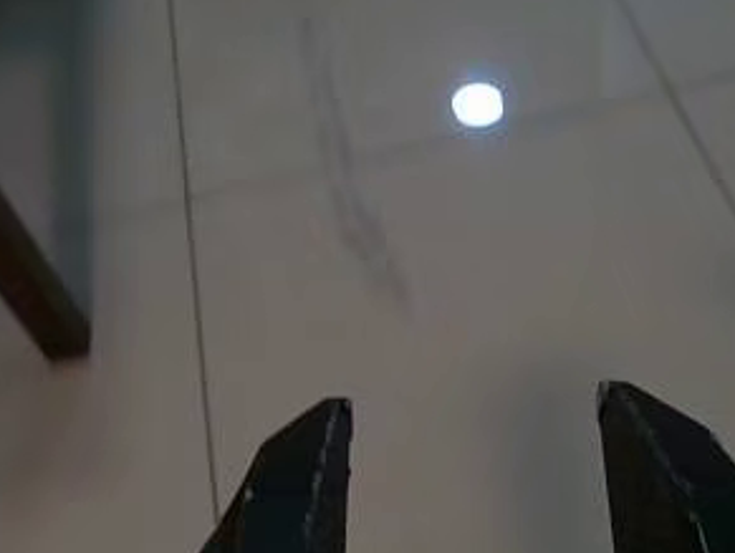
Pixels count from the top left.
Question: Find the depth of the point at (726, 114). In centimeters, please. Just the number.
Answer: 107

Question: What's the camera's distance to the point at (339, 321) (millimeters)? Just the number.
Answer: 986

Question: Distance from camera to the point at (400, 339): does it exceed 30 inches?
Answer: Yes

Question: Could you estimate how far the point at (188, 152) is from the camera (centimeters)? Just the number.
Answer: 118

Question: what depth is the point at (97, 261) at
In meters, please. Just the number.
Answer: 1.09

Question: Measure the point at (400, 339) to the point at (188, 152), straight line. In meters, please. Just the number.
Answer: 0.37

